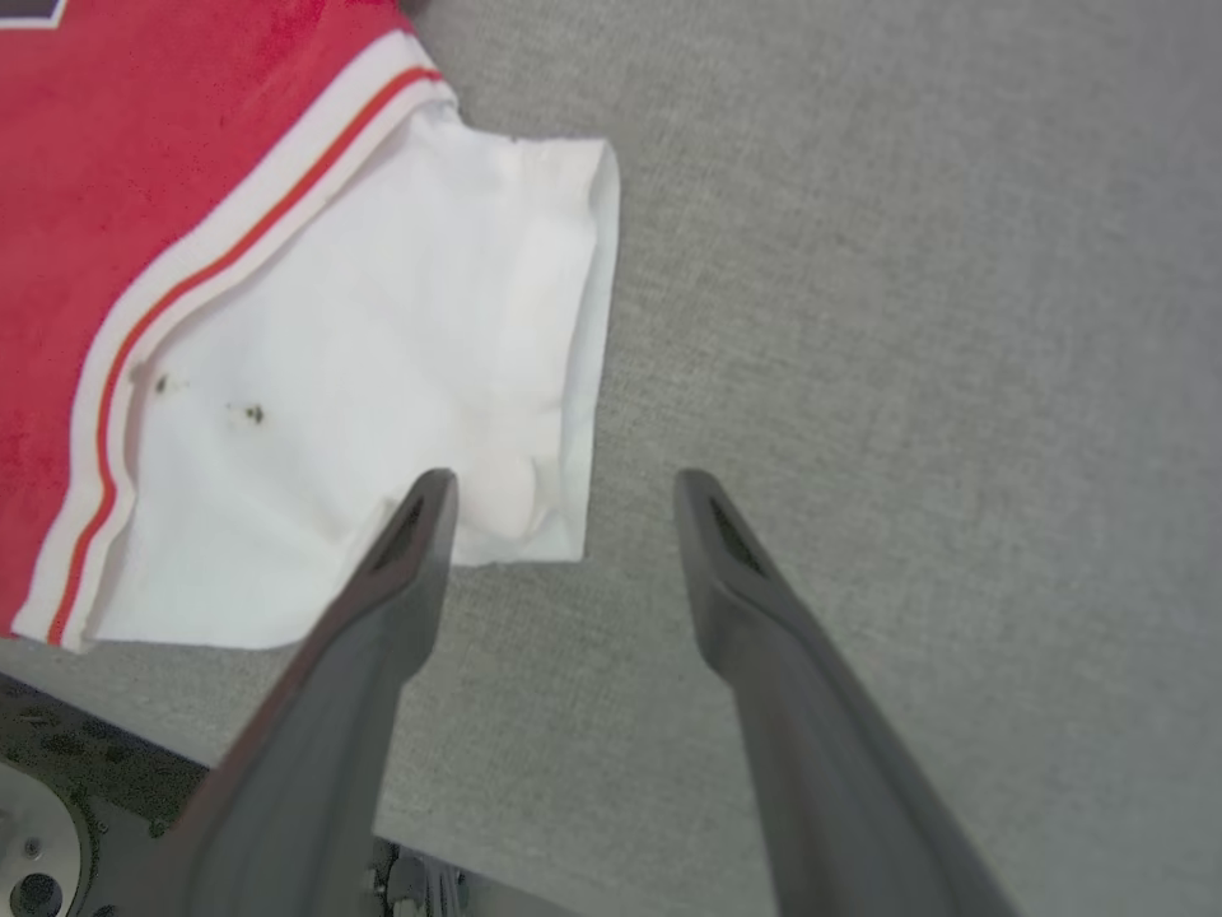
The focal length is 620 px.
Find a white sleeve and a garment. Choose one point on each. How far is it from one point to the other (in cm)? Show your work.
White sleeve: at (395, 358), depth ≈ 14.4 cm
Garment: at (38, 167), depth ≈ 14.3 cm
Difference in the image plane ≈ 9.8 cm
Depth difference = 14.4 - 14.3 = 0.1 cm
Distance = sqrt(difference in the image plane^2 + depth difference^2) = sqrt(9.8^2 + 0.1^2) = 9.8 cm
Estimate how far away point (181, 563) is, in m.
0.142
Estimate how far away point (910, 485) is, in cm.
14.8
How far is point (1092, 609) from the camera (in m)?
0.148
